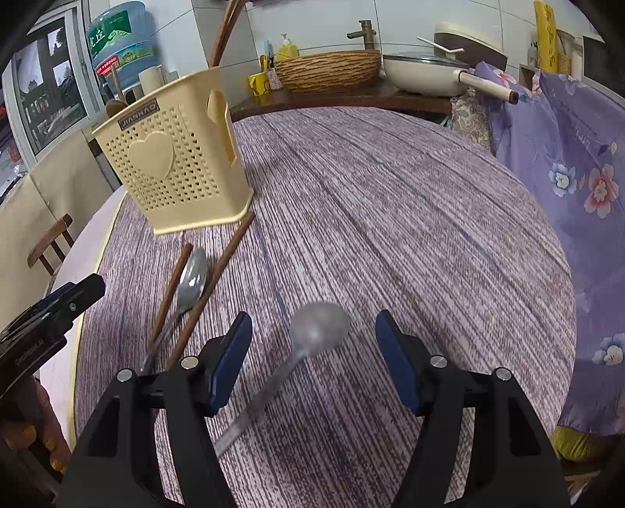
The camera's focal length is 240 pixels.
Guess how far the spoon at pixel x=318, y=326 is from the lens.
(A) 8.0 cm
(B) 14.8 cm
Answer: (B) 14.8 cm
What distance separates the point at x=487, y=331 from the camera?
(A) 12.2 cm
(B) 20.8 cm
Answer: (A) 12.2 cm
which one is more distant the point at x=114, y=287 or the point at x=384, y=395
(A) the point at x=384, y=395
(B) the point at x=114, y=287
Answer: (B) the point at x=114, y=287
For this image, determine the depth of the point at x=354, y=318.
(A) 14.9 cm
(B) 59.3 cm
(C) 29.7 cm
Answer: (A) 14.9 cm
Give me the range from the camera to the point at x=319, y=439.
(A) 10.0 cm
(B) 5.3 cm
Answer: (A) 10.0 cm
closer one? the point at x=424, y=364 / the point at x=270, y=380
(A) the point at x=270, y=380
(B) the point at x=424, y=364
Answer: (B) the point at x=424, y=364
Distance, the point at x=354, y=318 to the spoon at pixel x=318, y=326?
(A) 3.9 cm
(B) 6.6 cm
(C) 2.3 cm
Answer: (C) 2.3 cm
